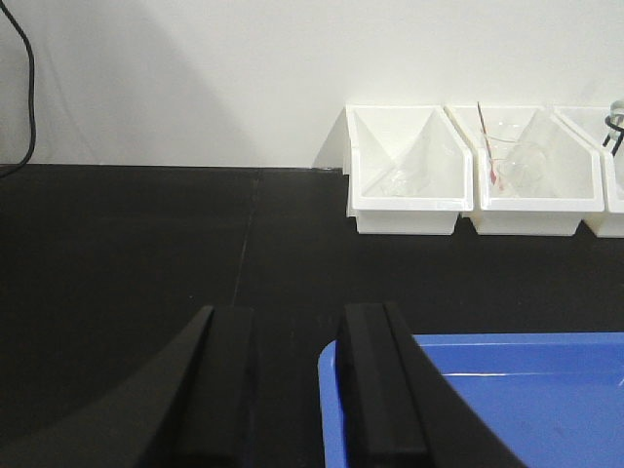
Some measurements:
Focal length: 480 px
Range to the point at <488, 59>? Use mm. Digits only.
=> 742
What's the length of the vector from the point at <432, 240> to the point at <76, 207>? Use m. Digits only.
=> 0.518
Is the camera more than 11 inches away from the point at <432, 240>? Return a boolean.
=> True
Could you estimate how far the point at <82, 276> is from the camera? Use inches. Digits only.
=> 23.0
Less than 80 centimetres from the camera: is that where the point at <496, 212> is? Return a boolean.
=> True
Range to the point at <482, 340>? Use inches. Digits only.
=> 17.8
